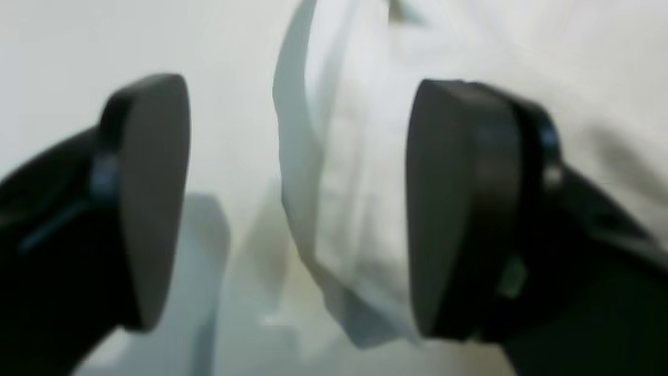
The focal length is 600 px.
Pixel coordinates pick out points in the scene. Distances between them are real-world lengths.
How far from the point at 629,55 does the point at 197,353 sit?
0.674ft

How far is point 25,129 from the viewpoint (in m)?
0.191

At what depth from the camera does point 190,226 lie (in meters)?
0.204

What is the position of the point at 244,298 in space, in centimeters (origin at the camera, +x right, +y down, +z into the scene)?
(-3.1, 3.8, 20.9)

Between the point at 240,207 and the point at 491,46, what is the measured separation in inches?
4.44

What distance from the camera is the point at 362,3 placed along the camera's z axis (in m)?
0.219

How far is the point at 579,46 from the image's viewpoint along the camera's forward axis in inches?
9.53

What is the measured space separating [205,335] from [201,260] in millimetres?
26

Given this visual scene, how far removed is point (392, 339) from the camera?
22.4 centimetres

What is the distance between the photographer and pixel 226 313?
0.208 meters

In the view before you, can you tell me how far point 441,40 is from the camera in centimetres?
22.6

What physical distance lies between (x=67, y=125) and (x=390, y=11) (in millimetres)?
122

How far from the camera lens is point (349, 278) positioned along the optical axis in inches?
8.47

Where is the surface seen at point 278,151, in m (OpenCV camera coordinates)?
(-0.020, -0.013, 0.212)

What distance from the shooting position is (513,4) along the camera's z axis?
0.235 metres

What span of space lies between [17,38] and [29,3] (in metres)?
0.012

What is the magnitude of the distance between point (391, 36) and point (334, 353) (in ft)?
0.386

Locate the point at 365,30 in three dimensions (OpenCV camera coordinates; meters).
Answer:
(0.011, -0.058, 0.219)
